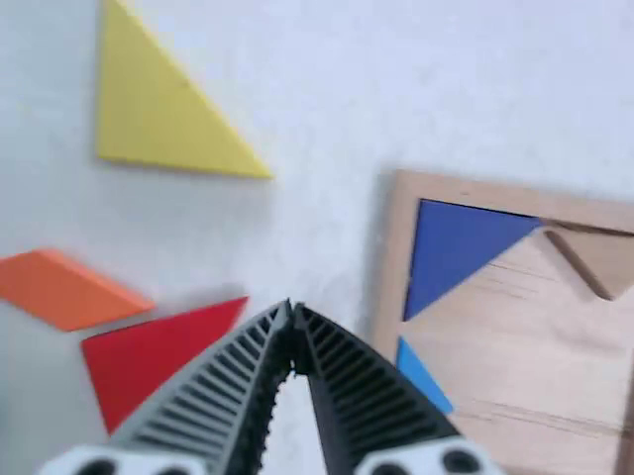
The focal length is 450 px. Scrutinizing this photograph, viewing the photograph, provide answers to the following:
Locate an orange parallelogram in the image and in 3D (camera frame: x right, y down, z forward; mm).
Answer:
(65, 290), at (-99, 20, 177)

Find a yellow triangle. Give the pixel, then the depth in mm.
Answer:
(158, 110), 177 mm

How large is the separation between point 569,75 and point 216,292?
16.7cm

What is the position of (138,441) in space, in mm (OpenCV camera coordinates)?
(-32, 36, 80)

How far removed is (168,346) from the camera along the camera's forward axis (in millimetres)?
176

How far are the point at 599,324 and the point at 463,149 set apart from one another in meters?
0.089

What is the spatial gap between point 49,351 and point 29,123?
0.094 metres

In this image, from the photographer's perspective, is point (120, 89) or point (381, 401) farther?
point (120, 89)

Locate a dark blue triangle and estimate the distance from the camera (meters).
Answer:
(457, 243), 0.173 meters

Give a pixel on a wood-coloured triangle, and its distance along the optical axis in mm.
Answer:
(594,257), 179 mm

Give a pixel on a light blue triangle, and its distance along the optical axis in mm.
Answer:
(422, 376), 180 mm

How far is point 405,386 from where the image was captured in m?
0.093

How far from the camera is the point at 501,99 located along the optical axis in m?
0.181

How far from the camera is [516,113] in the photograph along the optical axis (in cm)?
18.1

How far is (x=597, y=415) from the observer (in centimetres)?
18.0

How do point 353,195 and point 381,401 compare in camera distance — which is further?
point 353,195

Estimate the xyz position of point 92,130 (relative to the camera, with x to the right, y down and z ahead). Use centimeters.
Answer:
(-9.2, -4.4, 18.4)

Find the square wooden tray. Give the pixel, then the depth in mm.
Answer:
(397, 254), 175 mm

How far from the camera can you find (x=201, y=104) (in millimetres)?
178

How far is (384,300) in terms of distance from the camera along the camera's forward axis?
178 millimetres

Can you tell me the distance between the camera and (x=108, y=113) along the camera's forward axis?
0.584 ft

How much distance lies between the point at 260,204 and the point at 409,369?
0.090 m

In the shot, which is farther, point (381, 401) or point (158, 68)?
point (158, 68)
